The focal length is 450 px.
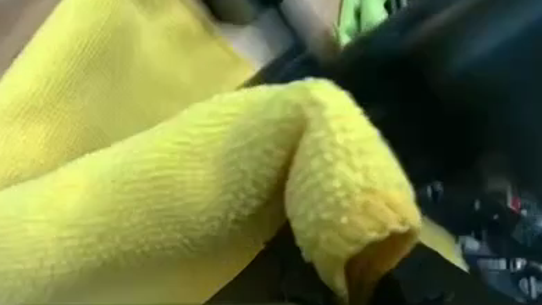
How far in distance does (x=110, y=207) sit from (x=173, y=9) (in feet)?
0.384

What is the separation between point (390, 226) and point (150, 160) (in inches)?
2.10

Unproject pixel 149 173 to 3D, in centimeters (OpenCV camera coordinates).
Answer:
(-2.6, 0.5, 9.8)

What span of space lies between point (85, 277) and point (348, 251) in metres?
0.066

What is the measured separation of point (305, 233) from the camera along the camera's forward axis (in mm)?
78

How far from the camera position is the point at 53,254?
103mm

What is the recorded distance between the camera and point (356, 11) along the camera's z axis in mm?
459

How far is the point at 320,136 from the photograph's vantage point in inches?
3.14

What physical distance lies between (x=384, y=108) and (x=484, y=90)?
0.104 feet

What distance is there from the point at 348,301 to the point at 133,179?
0.172 ft

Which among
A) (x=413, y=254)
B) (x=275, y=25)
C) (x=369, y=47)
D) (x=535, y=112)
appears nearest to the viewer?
(x=413, y=254)

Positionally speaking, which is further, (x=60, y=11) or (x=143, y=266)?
(x=60, y=11)

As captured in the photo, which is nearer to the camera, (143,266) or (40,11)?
(143,266)

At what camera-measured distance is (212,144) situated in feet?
0.302

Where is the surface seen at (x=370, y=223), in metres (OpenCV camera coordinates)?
(0.016, 0.011, 0.072)

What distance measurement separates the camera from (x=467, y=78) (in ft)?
0.317

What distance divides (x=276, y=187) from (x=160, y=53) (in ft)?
0.394

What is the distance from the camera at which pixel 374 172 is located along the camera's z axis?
7.6 centimetres

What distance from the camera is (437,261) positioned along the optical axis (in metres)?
0.070

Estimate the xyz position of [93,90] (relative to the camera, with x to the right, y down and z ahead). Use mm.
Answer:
(-63, -22, 162)

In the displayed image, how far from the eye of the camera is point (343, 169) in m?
0.076

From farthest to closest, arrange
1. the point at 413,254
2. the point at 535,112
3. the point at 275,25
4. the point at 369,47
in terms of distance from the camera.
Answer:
the point at 275,25, the point at 369,47, the point at 535,112, the point at 413,254

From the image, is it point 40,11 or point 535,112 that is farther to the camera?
point 40,11
